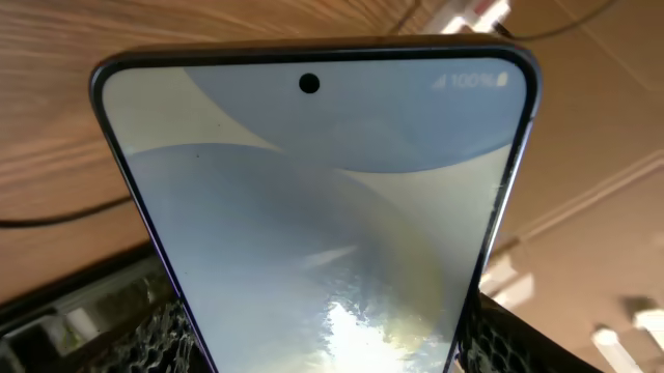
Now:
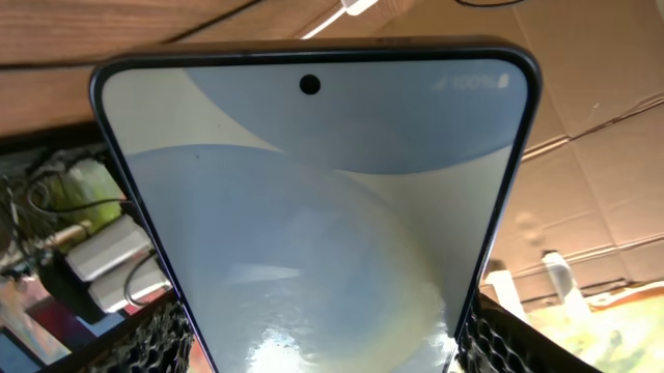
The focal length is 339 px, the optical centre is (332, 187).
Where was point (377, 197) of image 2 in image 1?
moved
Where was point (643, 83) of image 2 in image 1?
out of view
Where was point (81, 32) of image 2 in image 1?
hidden
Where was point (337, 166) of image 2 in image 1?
moved
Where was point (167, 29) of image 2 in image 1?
hidden
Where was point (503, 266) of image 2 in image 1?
[657, 307]
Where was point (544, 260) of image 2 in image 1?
out of view
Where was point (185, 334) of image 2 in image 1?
on the gripper
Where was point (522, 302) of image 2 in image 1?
out of view
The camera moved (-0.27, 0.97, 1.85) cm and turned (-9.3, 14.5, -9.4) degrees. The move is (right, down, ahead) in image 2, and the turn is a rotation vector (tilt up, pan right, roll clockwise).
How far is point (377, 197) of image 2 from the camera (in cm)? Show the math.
Match in image 1: it moved, so can't triangulate
Depth ≈ 7.2 cm
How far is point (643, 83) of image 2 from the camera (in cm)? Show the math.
Match in image 1: out of view, so can't triangulate
Depth ≈ 70.1 cm
